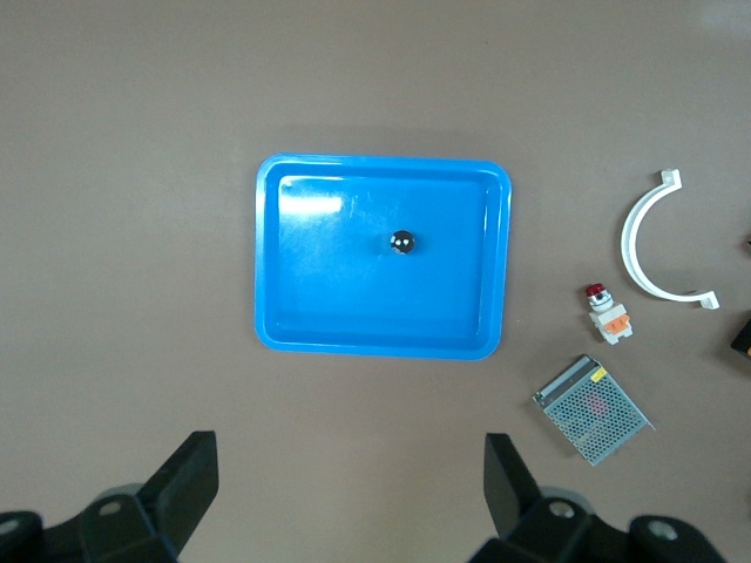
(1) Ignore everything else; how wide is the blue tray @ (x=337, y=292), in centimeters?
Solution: 33.6 cm
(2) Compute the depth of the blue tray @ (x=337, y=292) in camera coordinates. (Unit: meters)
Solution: 0.641 m
